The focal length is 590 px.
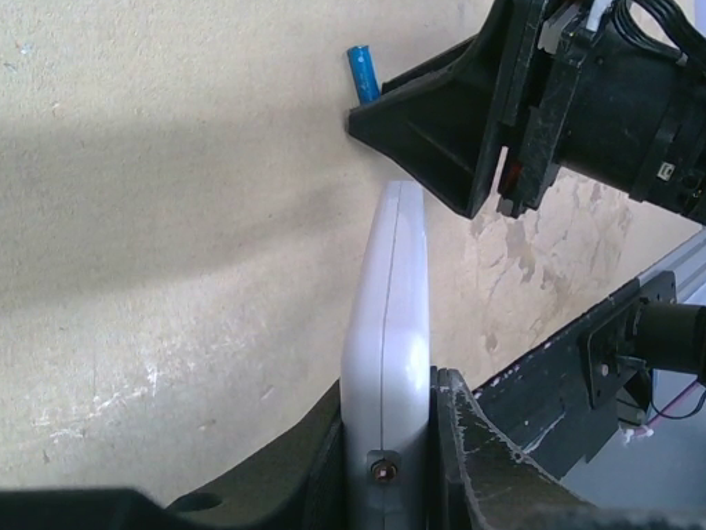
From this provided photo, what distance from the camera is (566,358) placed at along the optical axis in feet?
1.495

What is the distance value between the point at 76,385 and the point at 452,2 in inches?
11.16

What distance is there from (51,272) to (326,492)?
0.161 m

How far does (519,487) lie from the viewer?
2.94 inches

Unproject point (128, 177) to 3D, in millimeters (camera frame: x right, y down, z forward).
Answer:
(-82, -32, 234)

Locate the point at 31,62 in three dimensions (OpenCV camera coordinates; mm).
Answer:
(-105, -67, 212)

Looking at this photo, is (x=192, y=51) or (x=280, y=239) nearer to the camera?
(x=192, y=51)

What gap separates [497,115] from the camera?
222 millimetres

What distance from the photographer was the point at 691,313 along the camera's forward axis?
47.3 cm

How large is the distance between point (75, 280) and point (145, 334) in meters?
0.033

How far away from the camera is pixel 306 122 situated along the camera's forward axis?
286 millimetres

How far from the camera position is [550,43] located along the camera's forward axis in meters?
0.198

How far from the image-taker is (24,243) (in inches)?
8.38

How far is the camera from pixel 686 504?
0.670 m

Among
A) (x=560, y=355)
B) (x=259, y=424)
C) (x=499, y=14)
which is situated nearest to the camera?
(x=499, y=14)

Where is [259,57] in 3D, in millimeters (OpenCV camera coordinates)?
(-39, -90, 268)

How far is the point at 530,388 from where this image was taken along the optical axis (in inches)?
16.62

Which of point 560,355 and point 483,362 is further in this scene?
point 560,355

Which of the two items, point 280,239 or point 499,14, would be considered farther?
point 280,239

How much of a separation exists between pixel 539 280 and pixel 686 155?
23.5 centimetres

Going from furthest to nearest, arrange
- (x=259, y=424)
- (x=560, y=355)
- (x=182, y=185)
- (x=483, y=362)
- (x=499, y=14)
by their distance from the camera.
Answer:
1. (x=560, y=355)
2. (x=483, y=362)
3. (x=259, y=424)
4. (x=182, y=185)
5. (x=499, y=14)

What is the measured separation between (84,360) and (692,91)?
0.787 feet

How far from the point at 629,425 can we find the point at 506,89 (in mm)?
437
